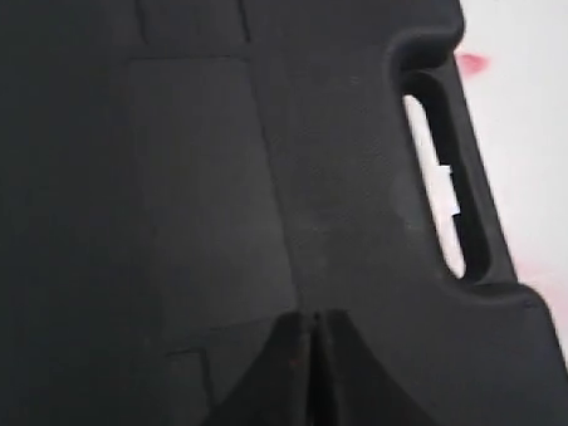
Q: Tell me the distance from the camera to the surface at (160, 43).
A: around 214 millimeters
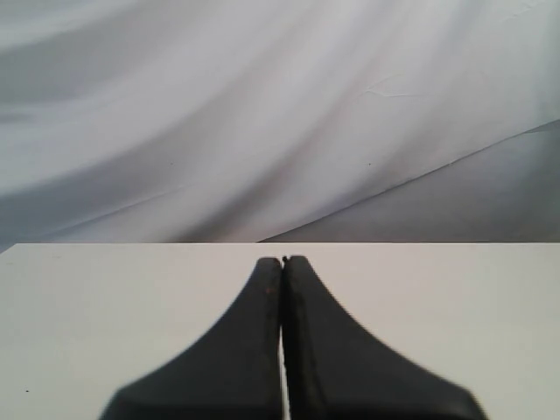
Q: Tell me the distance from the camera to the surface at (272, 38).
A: around 851 millimeters
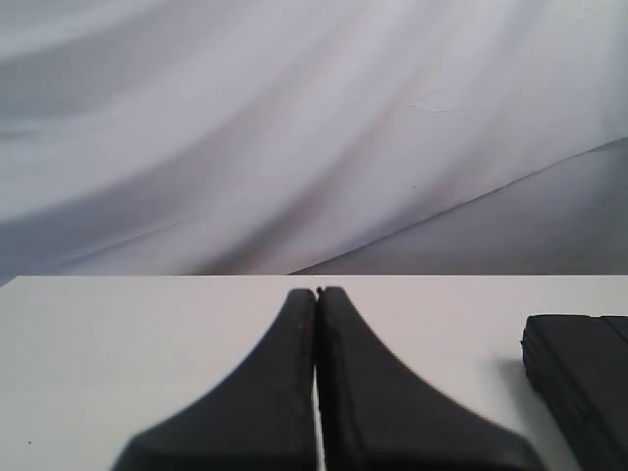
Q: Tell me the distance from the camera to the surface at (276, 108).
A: around 881 millimeters
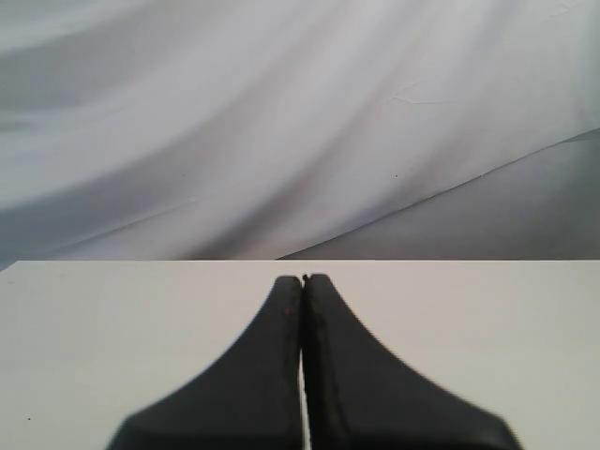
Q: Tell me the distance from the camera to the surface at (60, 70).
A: around 859 millimeters
